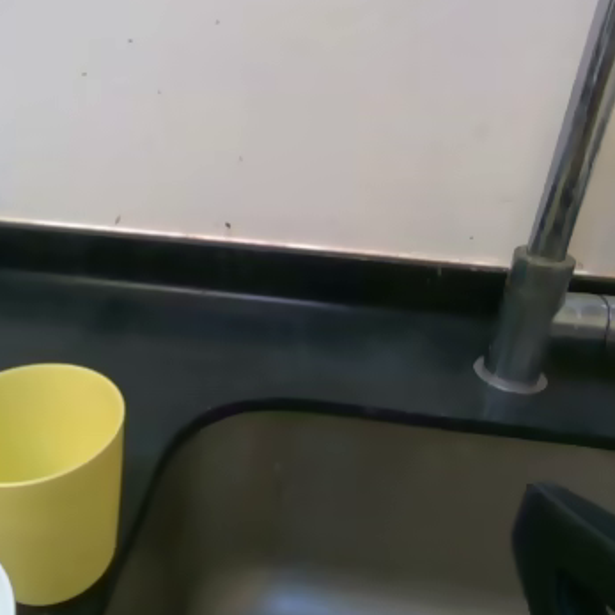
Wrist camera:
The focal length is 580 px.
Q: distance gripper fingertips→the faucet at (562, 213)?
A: 13.6 inches.
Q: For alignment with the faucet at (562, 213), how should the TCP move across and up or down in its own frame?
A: Right 7.8 inches and down 1.9 inches.
